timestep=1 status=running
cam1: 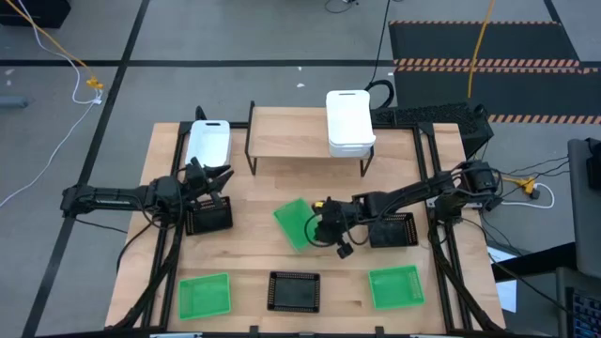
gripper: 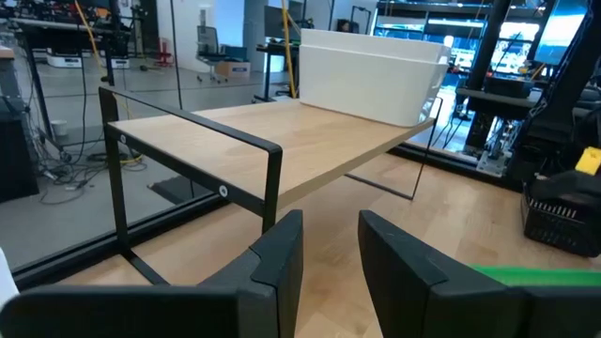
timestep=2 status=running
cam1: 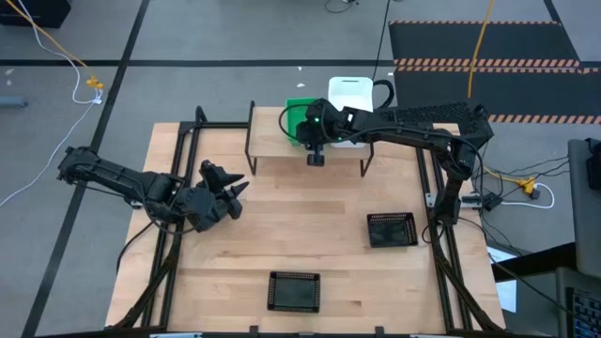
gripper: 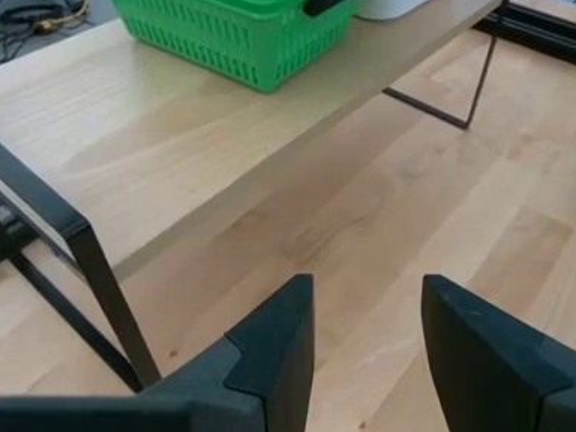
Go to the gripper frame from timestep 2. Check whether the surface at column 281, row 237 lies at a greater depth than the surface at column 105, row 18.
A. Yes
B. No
B
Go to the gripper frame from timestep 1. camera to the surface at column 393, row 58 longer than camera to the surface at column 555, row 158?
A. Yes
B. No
B
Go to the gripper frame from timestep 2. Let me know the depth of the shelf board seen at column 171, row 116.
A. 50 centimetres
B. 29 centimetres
B
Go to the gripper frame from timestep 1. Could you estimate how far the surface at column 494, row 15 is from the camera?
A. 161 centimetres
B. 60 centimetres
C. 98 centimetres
C
